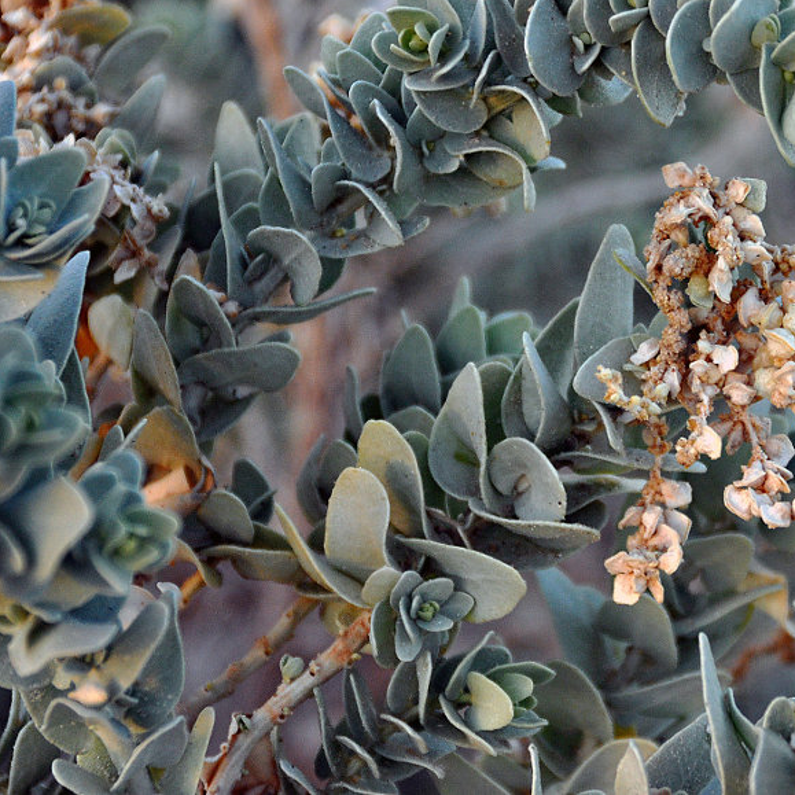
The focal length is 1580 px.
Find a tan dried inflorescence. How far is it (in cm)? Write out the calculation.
Position in the image: (721, 368)
Opposite edges: (659, 599), (738, 179)
Size in pixels = sqrt((738 - 659)**2 + (599 - 179)**2) = 427 px
Physical size ~ 7.2 cm
Distance from the camera = focal length * physical size / size in pixels = 1580 * 7.2 / 427 = 26.6 cm
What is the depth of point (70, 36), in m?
0.33
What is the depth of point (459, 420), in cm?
28.7
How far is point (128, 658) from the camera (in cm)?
25.1
